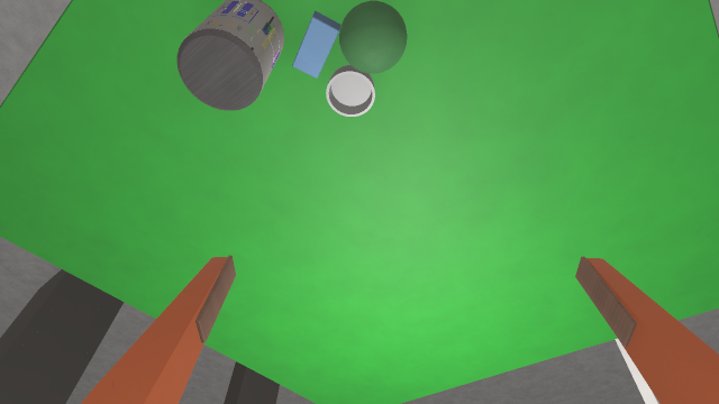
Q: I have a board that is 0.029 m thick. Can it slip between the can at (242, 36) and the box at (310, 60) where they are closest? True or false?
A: false
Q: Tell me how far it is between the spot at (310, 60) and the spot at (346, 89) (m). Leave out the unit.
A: 0.058
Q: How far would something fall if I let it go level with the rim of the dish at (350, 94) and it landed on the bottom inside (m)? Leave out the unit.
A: 0.018
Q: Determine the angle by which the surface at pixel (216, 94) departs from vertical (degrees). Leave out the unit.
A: 90
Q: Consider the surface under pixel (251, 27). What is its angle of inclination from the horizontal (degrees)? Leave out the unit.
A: 90
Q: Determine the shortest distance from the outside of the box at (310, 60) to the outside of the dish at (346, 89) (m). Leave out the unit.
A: 0.013
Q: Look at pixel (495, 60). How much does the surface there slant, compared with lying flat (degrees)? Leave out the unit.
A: 0
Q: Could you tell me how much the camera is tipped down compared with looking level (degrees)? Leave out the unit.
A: 49
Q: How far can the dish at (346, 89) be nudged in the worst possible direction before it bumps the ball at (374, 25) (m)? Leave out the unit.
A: 0.012
